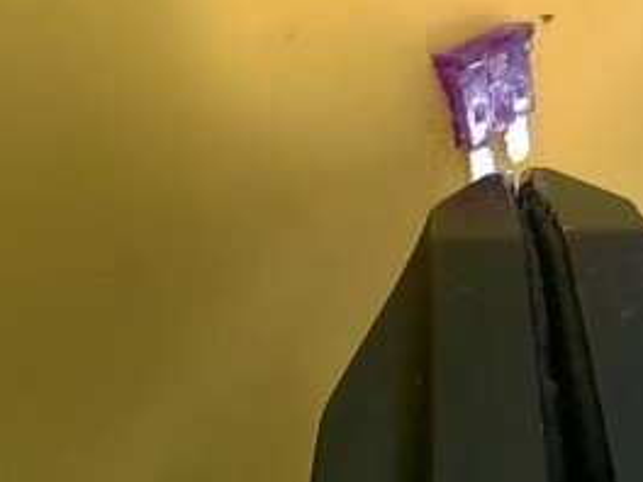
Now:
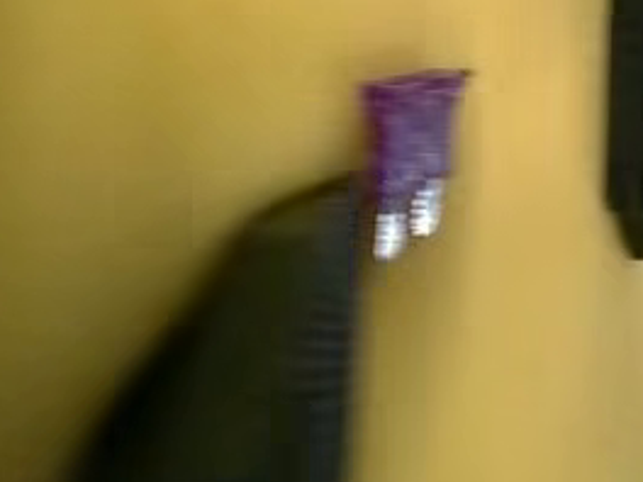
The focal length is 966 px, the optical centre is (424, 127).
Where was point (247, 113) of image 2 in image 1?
[320, 112]
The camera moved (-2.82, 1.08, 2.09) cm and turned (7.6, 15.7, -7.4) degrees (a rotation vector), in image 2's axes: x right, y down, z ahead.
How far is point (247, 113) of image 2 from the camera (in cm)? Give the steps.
Same point in image 1: (320, 112)
Lens distortion: small
Without the rotation = (320, 112) rotated by (-7.6, -15.7, 7.4) degrees = (30, 212)
Disparity in x = 30 - 247 = -217 px
Pixels from centre = 30 - 424 = -394 px
Depth = (focal length · move right - pixels from centre · move ahead) / disparity = (966 · (-2.82) - (-394) · 2.09) / (-217) = (-2724.12 - (-823.46)) / (-217) = -1900.66 / (-217) = 8.8 cm
